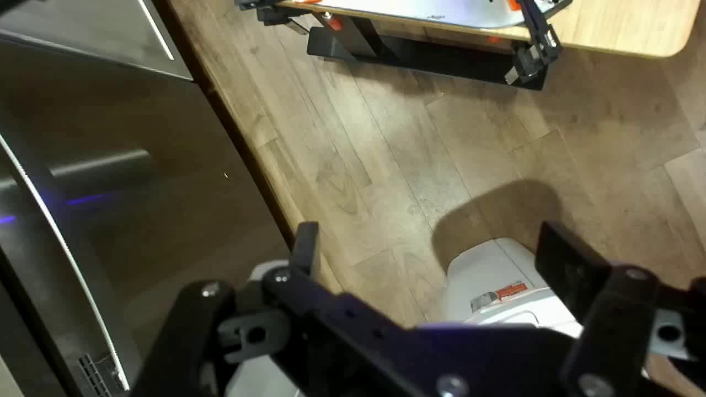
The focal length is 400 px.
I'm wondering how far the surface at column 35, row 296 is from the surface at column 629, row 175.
roughly 135.8 cm
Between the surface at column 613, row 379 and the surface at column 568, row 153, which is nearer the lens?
the surface at column 613, row 379
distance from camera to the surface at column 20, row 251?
roughly 52.0 cm
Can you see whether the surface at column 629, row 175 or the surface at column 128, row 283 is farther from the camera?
the surface at column 629, row 175
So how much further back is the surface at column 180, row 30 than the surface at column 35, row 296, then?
roughly 82.1 cm
